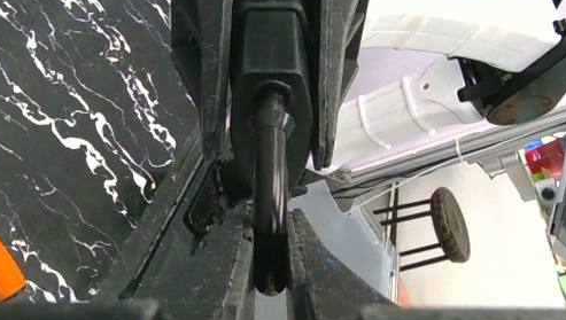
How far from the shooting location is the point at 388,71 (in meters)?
0.841

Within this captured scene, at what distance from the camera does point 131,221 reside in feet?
1.694

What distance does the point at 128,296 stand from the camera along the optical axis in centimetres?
48.6

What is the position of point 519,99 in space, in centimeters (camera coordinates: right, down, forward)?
(20.9, -5.4, 43.9)

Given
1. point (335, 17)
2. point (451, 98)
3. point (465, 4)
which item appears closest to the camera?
point (335, 17)

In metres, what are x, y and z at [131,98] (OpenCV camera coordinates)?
(-0.176, -0.072, 0.572)

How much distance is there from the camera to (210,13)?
6.12 inches

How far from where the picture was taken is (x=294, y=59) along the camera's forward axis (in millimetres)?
144

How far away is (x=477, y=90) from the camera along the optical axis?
0.460 meters

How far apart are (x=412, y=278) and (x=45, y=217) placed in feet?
8.886

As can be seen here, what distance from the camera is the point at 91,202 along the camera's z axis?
0.479m

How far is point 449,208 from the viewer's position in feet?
7.050

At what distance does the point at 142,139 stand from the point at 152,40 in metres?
0.147

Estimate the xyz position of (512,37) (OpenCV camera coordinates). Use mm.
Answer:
(177, -95, 382)

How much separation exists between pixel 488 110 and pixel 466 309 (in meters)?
0.466

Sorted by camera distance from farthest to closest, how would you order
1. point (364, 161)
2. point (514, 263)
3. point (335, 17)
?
point (514, 263), point (364, 161), point (335, 17)

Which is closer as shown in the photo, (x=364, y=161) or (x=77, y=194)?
(x=77, y=194)

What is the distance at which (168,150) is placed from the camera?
0.597 meters

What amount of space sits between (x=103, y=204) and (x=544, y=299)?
2579mm

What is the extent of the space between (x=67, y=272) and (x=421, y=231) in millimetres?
2577

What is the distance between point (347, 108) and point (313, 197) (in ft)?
1.185

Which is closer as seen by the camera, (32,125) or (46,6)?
(32,125)

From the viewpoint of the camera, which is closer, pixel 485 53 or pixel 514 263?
pixel 485 53
